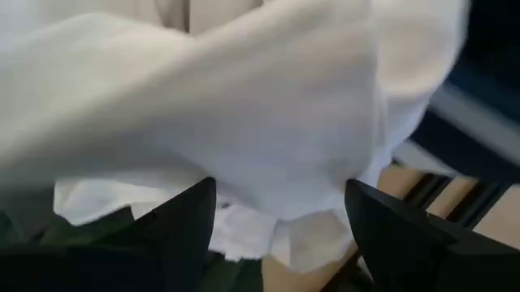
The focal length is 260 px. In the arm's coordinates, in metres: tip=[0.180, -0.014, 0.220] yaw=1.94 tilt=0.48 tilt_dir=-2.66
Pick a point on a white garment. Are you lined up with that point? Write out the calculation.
White garment: pixel (273, 105)
Going straight down, the gripper lands at: (284, 190)
Offset right in the picture ≈ -0.005 m
Offset up in the picture ≈ 0.034 m
Picture right, in the arm's axes = (cos(yaw), sin(yaw)) = (cos(1.94), sin(1.94)) = (-0.361, 0.933)
Picture up, in the arm's axes = (-sin(yaw), cos(yaw)) = (-0.933, -0.361)
Move = offset right × picture right + offset up × picture up = -0.005 × (-0.361, 0.933) + 0.034 × (-0.933, -0.361) = (-0.030, -0.017) m
Target = tip + move = (0.180, -0.014) + (-0.030, -0.017) = (0.150, -0.031) m
Length of the move = √((-0.030)² + (-0.017)²) = 0.034 m
Lined up (within 0.02 m)? 0.034 ≥ 0.02, so no
